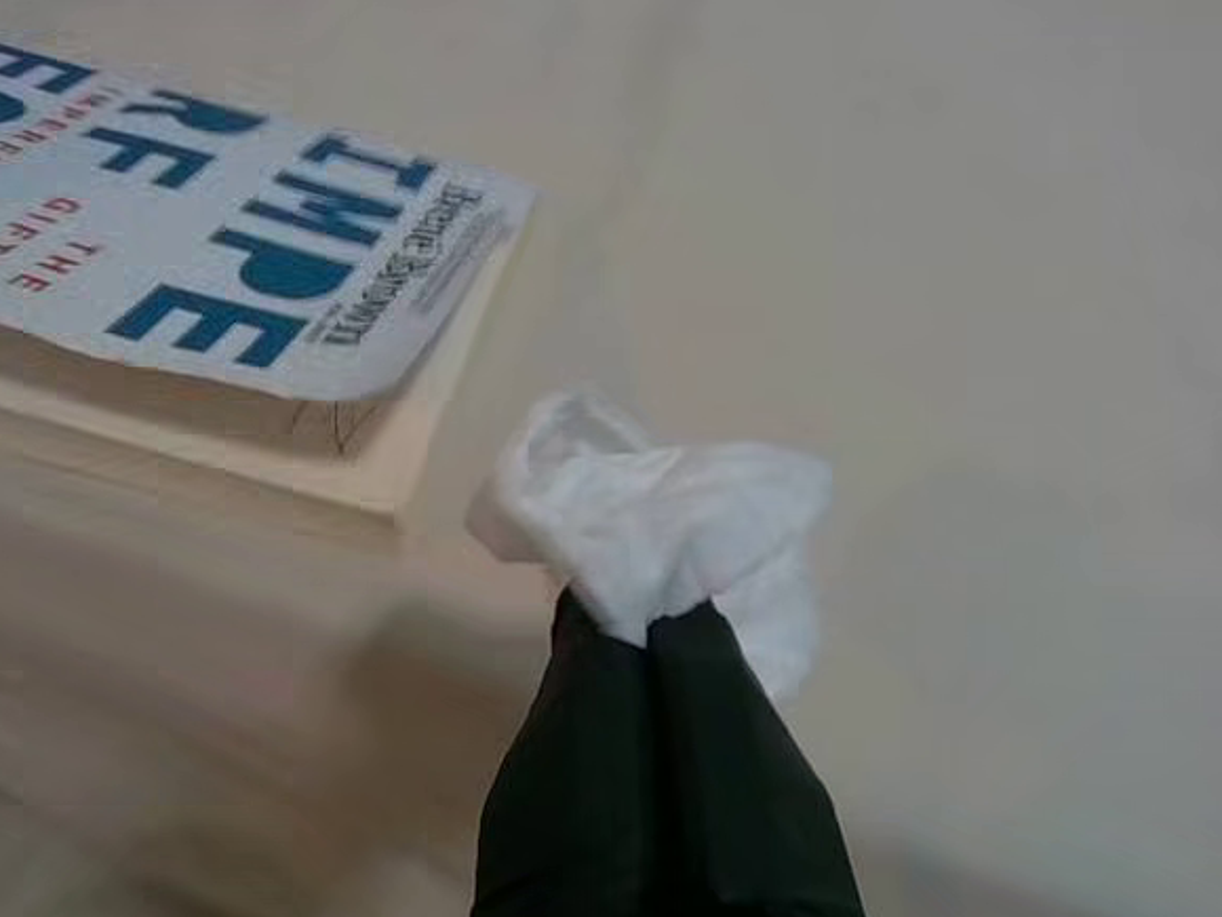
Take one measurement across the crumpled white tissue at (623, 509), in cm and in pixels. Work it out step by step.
True size ≈ 4.2 cm
Opposite edges: (500, 460), (811, 586)
Size in pixels = sqrt((811 - 500)^2 + (586 - 460)^2) = 336 px
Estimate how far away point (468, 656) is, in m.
0.202
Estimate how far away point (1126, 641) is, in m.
0.225
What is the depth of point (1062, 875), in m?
0.192
